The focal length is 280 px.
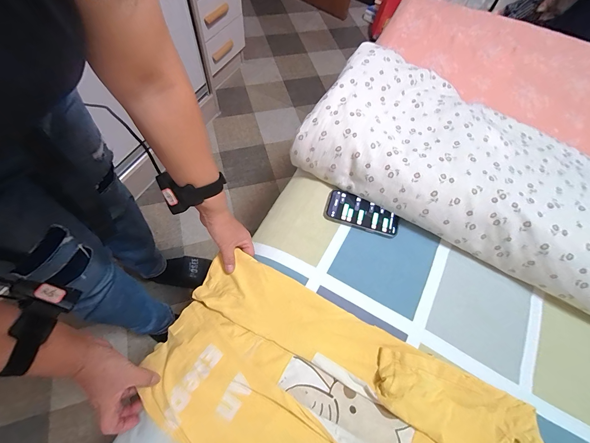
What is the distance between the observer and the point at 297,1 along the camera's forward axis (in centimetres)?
183.5

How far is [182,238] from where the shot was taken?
109.9 centimetres

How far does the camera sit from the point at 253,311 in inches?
18.14

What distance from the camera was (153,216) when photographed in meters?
1.102

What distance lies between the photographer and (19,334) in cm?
30.6

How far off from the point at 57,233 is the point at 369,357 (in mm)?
569

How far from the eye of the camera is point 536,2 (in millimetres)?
1398

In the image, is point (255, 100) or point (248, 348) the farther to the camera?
point (255, 100)

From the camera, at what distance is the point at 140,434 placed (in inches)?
15.74

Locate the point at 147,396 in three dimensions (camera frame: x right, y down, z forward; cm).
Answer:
(-22.1, 26.1, 41.4)

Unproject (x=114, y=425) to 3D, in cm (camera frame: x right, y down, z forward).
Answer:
(-24.8, 28.0, 38.0)

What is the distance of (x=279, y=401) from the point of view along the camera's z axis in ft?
1.281

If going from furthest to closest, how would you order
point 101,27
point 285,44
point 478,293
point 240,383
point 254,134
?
point 285,44, point 254,134, point 478,293, point 240,383, point 101,27

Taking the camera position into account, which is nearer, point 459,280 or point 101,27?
point 101,27

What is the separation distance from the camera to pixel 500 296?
0.509 meters

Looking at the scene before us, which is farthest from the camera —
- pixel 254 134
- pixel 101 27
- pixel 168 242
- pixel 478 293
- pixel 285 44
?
pixel 285 44

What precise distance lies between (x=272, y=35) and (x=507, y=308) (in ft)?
5.867

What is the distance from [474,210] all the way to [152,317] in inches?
33.29

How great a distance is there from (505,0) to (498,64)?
116.0 cm

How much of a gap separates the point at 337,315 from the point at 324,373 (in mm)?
89

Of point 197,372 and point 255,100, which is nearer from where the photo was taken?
point 197,372

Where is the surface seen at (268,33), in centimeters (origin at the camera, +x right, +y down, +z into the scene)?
(-15.7, -112.4, 165.8)

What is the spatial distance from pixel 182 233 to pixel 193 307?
2.246ft
